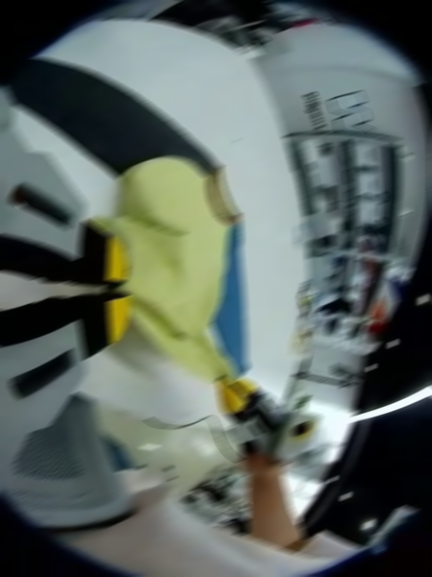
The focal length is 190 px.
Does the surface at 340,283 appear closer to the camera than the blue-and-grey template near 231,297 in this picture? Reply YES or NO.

NO

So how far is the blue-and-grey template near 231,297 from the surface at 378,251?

308.7 cm

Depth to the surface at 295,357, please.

147.7 cm

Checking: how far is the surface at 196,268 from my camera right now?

33.1 cm

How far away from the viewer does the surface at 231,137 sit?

35.5 cm

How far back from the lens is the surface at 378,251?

214.0 cm

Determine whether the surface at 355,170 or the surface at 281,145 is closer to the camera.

The surface at 281,145

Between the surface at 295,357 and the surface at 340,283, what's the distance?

259.7 cm

